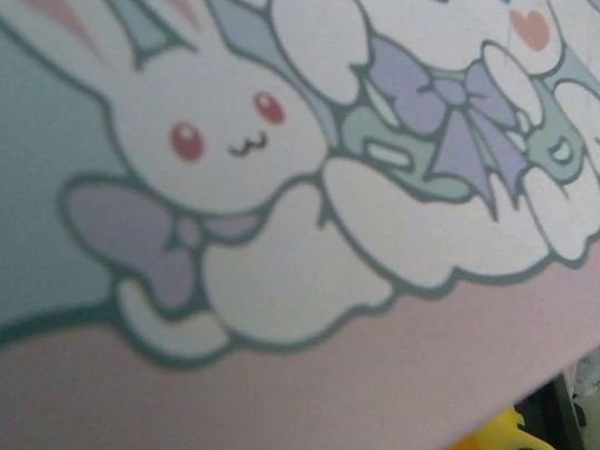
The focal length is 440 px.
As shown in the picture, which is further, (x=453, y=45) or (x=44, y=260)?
(x=453, y=45)

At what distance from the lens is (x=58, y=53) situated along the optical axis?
0.138 ft

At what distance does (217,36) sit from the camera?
0.161ft

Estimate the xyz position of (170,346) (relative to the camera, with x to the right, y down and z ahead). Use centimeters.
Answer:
(-1.2, 1.1, 4.1)

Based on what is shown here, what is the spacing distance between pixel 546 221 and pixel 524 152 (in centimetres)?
1.1

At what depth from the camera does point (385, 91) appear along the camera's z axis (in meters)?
0.058

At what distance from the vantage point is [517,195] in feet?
0.213

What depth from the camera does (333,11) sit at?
0.057 meters

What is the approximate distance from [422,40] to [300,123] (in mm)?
25

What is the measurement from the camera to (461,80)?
6.4 cm

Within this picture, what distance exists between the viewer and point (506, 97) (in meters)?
0.068

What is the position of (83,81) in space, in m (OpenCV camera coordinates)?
(-0.021, -0.014, 0.043)

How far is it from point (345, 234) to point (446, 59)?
0.106ft

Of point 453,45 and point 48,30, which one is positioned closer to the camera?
point 48,30

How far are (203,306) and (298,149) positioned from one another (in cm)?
2.0

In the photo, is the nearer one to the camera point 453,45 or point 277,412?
point 277,412

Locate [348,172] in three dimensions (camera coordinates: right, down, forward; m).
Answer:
(0.006, -0.006, 0.053)

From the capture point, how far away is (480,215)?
61 mm

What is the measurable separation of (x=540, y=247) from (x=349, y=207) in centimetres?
3.3

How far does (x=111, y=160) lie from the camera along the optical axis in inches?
1.66

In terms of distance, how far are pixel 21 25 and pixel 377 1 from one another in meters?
0.043
